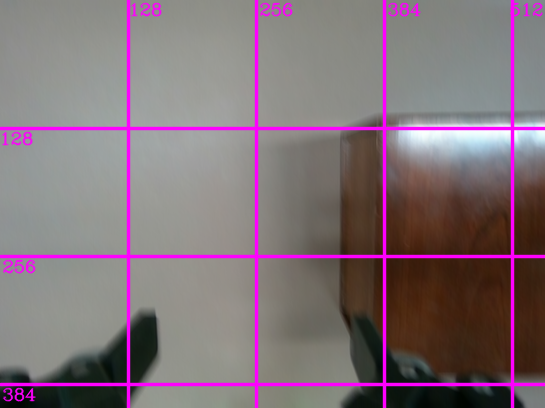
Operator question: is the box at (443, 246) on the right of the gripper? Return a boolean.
True
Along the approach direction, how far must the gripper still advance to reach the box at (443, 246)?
The fingertips would come level with the box at (443, 246) after a forward move of 250 mm.
